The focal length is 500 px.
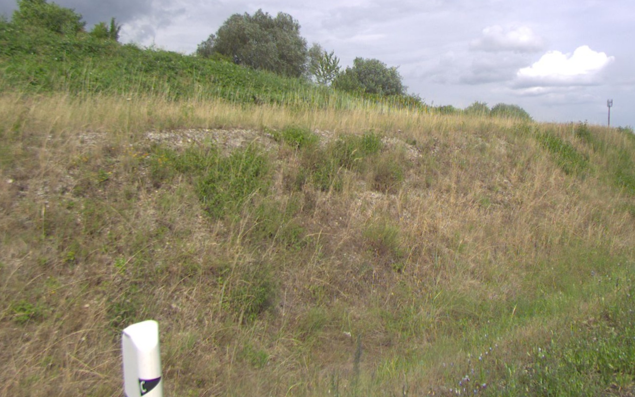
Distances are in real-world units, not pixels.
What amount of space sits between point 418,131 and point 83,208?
25.0ft

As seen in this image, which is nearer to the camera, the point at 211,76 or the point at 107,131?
the point at 107,131

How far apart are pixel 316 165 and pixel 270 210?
5.25 feet

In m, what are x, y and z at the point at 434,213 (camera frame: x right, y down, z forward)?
(1.92, 0.24, 8.02)

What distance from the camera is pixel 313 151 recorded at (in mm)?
7945

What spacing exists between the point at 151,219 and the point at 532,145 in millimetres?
11564

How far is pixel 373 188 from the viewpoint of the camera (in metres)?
8.17

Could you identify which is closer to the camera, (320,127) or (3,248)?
(3,248)

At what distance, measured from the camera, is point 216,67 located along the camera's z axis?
25.0 metres

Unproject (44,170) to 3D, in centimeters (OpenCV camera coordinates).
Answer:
(-303, -31, 590)

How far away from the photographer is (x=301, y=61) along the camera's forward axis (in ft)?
216

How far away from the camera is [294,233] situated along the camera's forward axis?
248 inches

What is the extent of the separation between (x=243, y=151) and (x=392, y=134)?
13.8 ft

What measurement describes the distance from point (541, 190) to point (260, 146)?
696 cm

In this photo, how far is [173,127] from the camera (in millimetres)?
7877

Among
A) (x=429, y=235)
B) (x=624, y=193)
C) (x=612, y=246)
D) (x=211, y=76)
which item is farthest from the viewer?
(x=211, y=76)

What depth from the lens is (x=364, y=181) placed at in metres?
8.22

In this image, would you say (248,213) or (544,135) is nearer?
(248,213)

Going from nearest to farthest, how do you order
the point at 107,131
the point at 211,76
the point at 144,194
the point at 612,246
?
the point at 144,194, the point at 107,131, the point at 612,246, the point at 211,76

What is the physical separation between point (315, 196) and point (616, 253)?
19.6 ft

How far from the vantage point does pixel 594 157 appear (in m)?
14.9

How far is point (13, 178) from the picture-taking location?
5.72m

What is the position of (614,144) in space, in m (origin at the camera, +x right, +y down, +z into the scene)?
(12.52, -2.15, 19.82)
